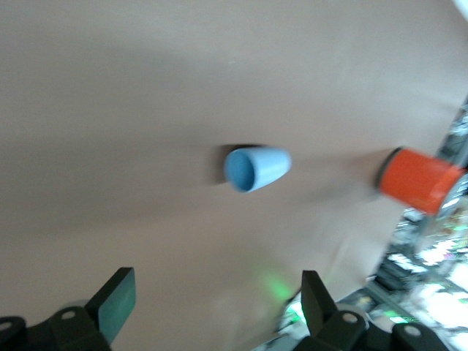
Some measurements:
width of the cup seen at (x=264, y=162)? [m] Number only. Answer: 0.070
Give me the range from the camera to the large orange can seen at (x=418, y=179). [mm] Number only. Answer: 881
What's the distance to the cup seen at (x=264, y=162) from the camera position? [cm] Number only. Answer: 48.5
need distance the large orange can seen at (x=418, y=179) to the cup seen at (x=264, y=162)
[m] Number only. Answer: 0.657
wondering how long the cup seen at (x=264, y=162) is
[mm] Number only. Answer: 128
